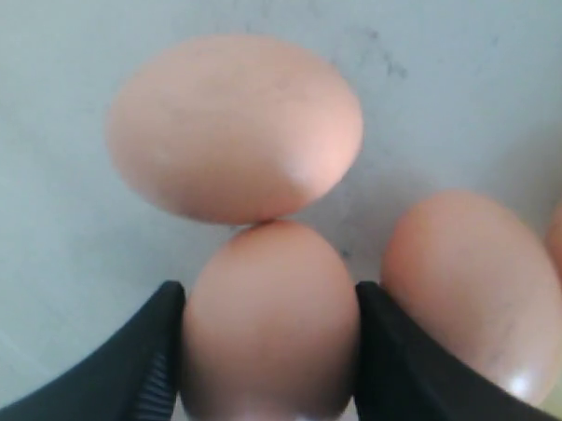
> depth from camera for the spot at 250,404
Roughly 9.0cm.
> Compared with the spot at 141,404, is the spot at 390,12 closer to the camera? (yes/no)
No.
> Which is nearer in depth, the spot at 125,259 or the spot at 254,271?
The spot at 254,271.
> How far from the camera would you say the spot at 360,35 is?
Roughly 12.7cm.
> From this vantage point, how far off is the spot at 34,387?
Roughly 14.0cm.
